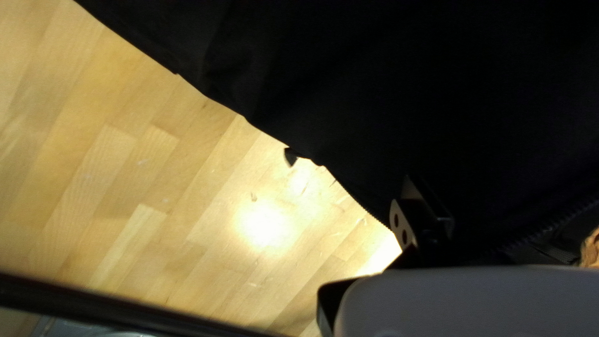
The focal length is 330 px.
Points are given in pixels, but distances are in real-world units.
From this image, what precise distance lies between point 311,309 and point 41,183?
1.124 feet

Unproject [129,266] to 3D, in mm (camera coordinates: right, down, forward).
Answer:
(-170, 94, 333)

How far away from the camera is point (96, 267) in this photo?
32.2cm

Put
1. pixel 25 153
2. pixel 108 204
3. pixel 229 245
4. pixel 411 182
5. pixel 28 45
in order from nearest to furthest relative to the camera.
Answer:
pixel 411 182
pixel 28 45
pixel 25 153
pixel 108 204
pixel 229 245

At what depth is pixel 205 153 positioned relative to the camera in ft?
0.98

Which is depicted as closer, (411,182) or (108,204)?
(411,182)

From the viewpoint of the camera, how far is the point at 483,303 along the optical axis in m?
0.07

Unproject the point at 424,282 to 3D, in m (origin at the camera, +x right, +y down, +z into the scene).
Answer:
(0.030, 0.026, 0.077)

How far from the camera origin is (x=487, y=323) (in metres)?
0.07

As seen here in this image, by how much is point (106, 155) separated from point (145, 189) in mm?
44

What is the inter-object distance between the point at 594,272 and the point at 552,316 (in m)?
0.02

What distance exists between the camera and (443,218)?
120 mm

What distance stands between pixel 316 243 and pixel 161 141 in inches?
8.30

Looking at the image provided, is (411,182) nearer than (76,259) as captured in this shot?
Yes

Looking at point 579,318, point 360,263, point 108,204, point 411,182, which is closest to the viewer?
point 579,318

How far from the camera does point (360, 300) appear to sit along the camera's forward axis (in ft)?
0.25

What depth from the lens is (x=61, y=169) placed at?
0.883 ft

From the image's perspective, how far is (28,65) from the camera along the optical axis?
0.23 meters

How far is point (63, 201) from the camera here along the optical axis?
28.1cm

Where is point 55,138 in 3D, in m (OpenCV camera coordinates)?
(-0.190, -0.029, 0.256)

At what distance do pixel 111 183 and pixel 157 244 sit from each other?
8.0cm

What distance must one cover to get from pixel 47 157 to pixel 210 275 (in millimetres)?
195

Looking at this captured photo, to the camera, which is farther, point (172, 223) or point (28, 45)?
point (172, 223)
